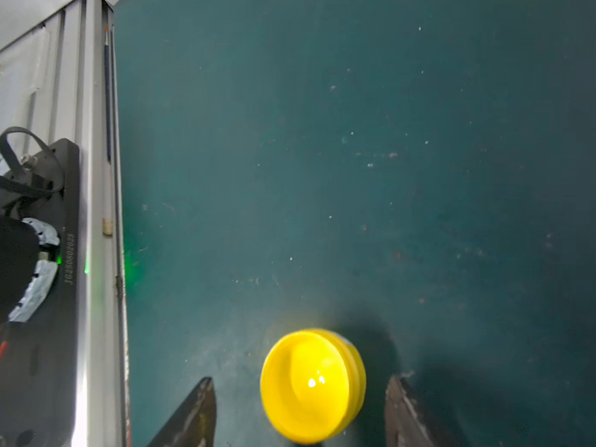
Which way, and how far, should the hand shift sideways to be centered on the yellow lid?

Right by 6 mm.

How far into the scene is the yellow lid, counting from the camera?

About 96 mm.

